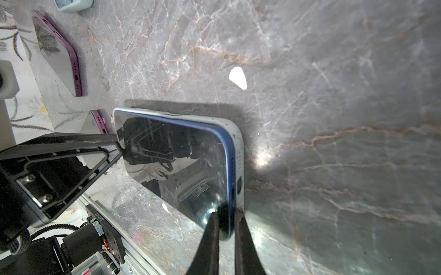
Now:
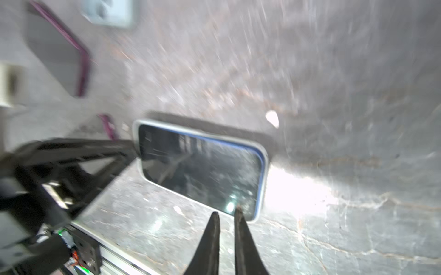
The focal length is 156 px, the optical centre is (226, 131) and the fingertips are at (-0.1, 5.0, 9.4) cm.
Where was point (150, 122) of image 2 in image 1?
[121, 108]
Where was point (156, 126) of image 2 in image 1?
[123, 111]
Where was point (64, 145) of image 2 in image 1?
[49, 140]
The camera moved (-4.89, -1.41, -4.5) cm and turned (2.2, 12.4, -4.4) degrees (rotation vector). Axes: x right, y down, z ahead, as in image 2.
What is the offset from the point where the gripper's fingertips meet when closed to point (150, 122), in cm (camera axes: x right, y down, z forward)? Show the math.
Same point in image 1: (121, 108)
Lens distortion: small
Without the rotation = (121, 108) rotated by (-2.2, -12.4, 4.4) degrees = (66, 99)
Shift in x = 66 - 150 = -84 px
Pixels from centre = 66 - 226 = -160 px
Depth = (focal length * move right - pixels from centre * move ahead) / shift = (156 * (-4.89) - (-160) * (-4.5)) / (-84) = (-762.84 - 720) / (-84) = -1482.84 / (-84) = 17.7 cm
Right of the camera = (x - centre x) * depth / focal length = (150 - 226) * 17.7 / 156 = -8.6 cm
Down from the camera = (y - centre y) * depth / focal length = (122 - 131) * 17.7 / 156 = -1.0 cm
Offset = (right, down, depth) - fingertips = (-8.6, -1.0, 17.7) - (-0.1, 5.0, 9.4) = (-8.5, -6.0, 8.3) cm
If I closed now, would that point be between the fingertips? no
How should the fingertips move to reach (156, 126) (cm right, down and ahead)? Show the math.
Same point in image 1: (123, 111)
Lens distortion: small
Without the rotation = (123, 111) rotated by (-2.2, -12.4, 4.4) degrees = (68, 103)
Shift in x = 68 - 156 = -88 px
Pixels from centre = 68 - 226 = -158 px
Depth = (focal length * move right - pixels from centre * move ahead) / shift = (156 * (-4.89) - (-158) * (-4.5)) / (-88) = (-762.84 - 711) / (-88) = -1473.84 / (-88) = 16.7 cm
Right of the camera = (x - centre x) * depth / focal length = (156 - 226) * 16.7 / 156 = -7.5 cm
Down from the camera = (y - centre y) * depth / focal length = (126 - 131) * 16.7 / 156 = -0.5 cm
Offset = (right, down, depth) - fingertips = (-7.5, -0.5, 16.7) - (-0.1, 5.0, 9.4) = (-7.4, -5.5, 7.3) cm
If I closed now, would that point be between the fingertips? no
